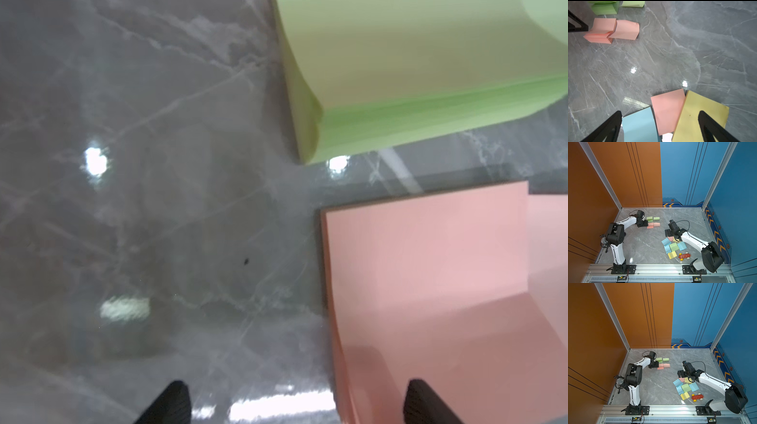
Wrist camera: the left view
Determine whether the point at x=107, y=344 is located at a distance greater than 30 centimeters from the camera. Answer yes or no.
no
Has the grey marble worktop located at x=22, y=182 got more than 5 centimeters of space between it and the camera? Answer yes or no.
yes
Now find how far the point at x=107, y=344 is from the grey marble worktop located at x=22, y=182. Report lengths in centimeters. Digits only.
5
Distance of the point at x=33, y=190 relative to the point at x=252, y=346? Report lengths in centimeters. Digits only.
8
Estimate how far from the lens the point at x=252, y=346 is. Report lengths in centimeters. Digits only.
11
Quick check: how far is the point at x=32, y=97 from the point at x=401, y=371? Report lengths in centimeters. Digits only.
14
